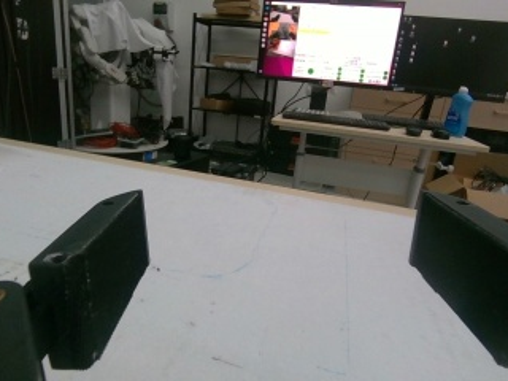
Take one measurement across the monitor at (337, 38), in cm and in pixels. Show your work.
Real size ≈ 58.0 cm
Edges: (262, 32), (395, 44)
Size in the image = √((395 − 262)² + (44 − 32)²) = 134 px
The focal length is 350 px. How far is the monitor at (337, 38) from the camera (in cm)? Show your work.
Distance = focal length × real size ÷ size in the image = 350 × 58.0 ÷ 134 = 151.5 cm
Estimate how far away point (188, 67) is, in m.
3.291
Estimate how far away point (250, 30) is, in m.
3.062
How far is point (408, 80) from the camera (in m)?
1.513
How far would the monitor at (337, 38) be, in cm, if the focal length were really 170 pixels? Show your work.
Distance = focal length × real size ÷ size in the image = 170 × 58.0 ÷ 134 = 73.6 cm
